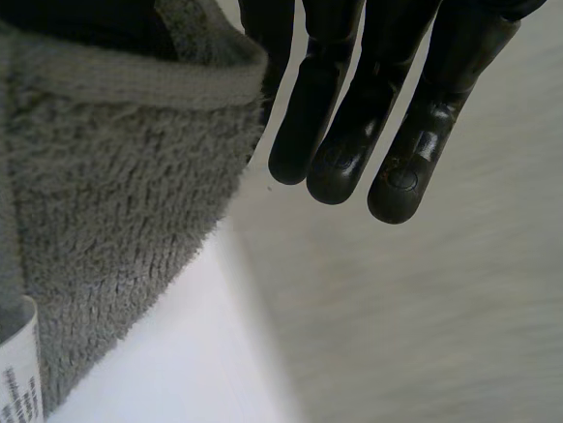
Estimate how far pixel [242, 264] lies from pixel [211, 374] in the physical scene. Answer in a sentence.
That's roughly 17.5 centimeters.
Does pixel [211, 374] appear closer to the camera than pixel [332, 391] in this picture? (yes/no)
Yes.
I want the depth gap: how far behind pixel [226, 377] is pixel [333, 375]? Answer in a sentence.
I'd say 8.7 centimeters.
